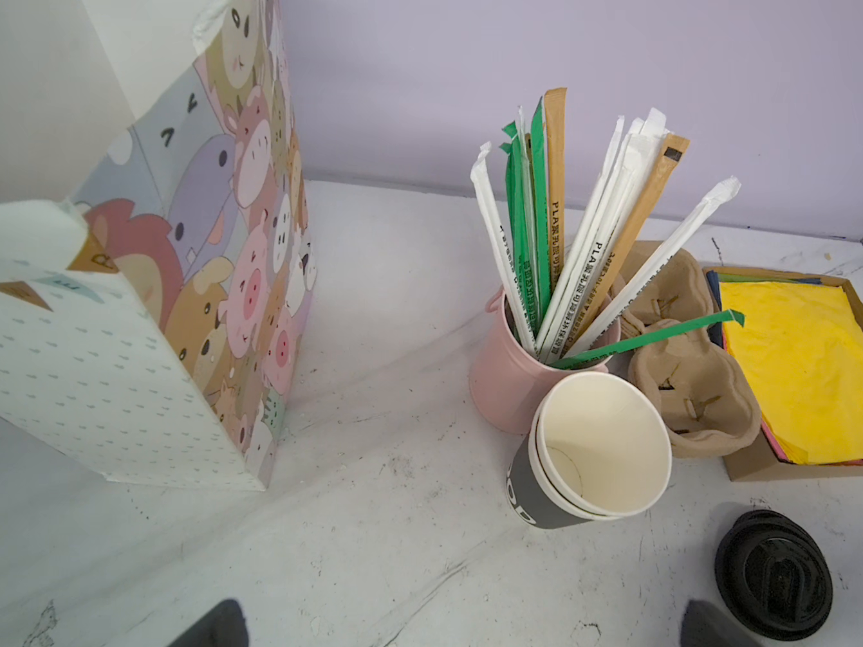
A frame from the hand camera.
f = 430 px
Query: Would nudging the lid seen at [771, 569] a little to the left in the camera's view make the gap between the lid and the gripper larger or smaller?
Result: smaller
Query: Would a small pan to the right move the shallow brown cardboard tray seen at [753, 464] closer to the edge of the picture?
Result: no
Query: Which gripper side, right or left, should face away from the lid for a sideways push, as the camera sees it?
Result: left
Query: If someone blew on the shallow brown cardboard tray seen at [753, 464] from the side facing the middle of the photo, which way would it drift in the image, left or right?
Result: right
